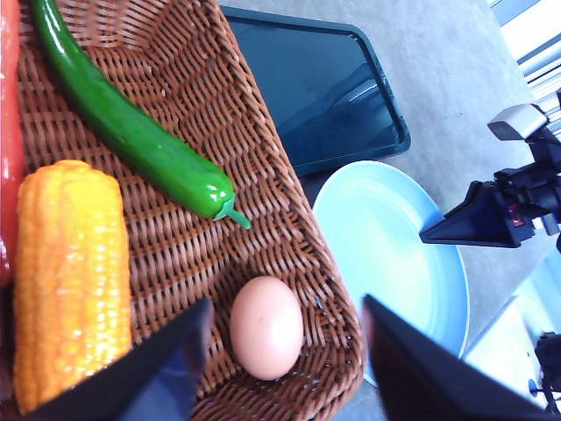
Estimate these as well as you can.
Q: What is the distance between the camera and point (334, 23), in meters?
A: The camera is 0.464 meters from point (334, 23).
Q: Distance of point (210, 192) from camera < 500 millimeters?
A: Yes.
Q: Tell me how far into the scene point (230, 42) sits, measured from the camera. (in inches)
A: It's roughly 10.3 inches from the lens.
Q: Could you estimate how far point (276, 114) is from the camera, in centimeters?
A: It's roughly 35.5 centimeters from the lens.
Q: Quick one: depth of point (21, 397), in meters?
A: 0.158 meters.
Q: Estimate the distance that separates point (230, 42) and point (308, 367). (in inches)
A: Straight line: 8.4 inches.
